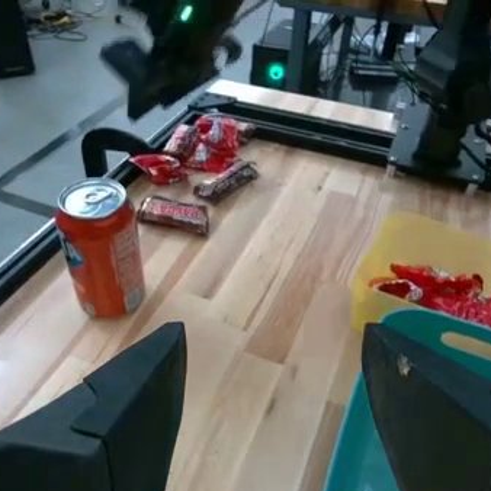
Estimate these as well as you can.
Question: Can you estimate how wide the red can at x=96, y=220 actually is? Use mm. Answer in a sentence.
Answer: A gripper closing on the red can at x=96, y=220 needs an opening of about 63 millimetres.

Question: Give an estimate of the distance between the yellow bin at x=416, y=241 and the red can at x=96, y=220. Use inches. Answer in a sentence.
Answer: The red can at x=96, y=220 lies at a distance from the yellow bin at x=416, y=241 of about 12.3 inches.

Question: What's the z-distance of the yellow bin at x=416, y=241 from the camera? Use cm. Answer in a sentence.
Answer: From the viewpoint of this photo, the yellow bin at x=416, y=241 is 47.7 centimetres away.

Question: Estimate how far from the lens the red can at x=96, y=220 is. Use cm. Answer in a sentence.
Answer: The red can at x=96, y=220 has a depth from the camera of 37.0 centimetres.

